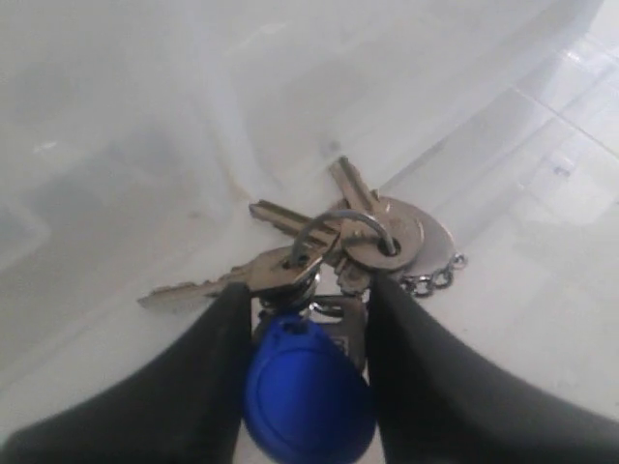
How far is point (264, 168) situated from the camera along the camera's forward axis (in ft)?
0.862

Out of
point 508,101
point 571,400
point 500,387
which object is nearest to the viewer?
point 500,387

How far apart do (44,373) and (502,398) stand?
0.216 m

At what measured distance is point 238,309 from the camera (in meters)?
0.102

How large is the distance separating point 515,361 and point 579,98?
0.495 feet

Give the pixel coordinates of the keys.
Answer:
(358, 237)

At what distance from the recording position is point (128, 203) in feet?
0.783

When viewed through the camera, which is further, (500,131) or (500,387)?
(500,131)

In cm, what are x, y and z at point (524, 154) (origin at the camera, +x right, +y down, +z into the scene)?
(11.1, -2.9, 24.5)

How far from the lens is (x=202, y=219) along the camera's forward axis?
251mm

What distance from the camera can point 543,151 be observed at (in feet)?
0.805

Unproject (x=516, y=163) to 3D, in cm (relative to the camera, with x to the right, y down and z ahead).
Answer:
(10.6, -2.4, 24.3)

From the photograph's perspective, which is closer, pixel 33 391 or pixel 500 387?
pixel 500 387

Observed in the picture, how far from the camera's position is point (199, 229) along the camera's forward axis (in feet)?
0.814

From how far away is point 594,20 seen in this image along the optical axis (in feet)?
0.945

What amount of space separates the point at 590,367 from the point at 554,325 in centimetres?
2.0

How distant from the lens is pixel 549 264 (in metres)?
0.217

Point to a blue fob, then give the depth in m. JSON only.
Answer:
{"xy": [305, 388], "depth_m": 0.108}

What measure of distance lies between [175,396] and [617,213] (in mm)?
230
